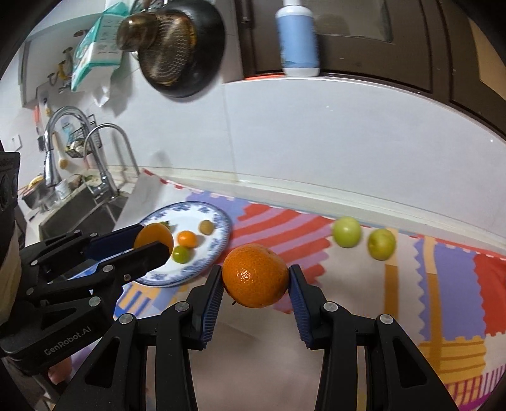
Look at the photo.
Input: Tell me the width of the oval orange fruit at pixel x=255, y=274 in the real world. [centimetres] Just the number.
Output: 4.0
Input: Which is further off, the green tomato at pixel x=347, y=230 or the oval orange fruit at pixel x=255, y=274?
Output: green tomato
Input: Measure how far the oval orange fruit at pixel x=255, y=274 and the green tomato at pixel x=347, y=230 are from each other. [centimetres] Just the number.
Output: 22.4
